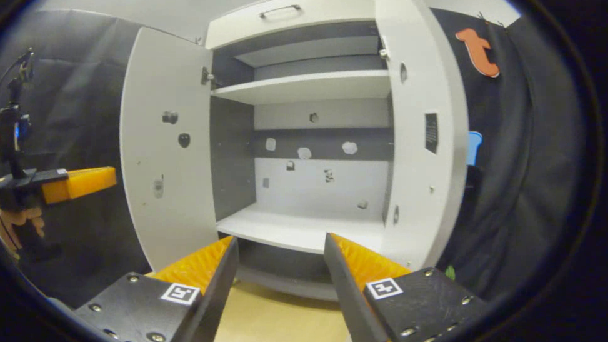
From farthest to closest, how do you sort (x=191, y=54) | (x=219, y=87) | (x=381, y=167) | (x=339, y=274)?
(x=381, y=167)
(x=219, y=87)
(x=191, y=54)
(x=339, y=274)

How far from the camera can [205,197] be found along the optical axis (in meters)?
0.408

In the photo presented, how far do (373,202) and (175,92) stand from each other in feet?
1.928

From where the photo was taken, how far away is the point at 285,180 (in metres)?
0.605

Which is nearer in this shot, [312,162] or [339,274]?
[339,274]

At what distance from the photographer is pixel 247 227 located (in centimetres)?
45.6

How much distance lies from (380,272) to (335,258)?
0.033 metres

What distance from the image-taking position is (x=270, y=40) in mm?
350

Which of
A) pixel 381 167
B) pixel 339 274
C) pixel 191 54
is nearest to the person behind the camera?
pixel 339 274

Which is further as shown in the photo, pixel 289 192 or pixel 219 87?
pixel 289 192

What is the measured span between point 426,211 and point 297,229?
351mm

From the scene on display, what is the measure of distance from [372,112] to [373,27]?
0.261 meters

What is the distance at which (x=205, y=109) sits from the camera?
1.225ft

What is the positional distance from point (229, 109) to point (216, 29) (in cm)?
25.2

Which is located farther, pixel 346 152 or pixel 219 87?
pixel 346 152

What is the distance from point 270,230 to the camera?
0.448 metres

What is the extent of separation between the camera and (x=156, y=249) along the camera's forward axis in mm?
273

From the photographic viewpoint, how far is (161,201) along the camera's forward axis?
28.9 cm

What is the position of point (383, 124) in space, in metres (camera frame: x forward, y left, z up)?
(0.500, -0.221, 0.139)

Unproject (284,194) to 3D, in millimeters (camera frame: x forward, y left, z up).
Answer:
(615, 59, -83)

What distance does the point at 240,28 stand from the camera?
0.313 metres

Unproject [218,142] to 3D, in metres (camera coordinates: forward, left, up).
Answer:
(0.437, 0.204, 0.075)

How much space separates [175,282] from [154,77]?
354mm
